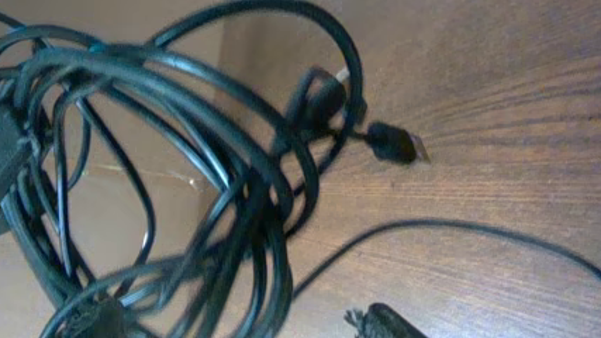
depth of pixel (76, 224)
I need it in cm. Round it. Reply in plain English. About 84 cm.
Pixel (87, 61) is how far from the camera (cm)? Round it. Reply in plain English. Pixel (87, 61) sits about 11 cm away.
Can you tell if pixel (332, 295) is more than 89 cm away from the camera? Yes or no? no
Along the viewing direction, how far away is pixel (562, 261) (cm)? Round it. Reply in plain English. It's 21 cm away.
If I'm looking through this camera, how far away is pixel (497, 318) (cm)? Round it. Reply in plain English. Approximately 24 cm.
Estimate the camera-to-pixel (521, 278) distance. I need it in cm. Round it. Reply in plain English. The camera is 23 cm from pixel (521, 278).
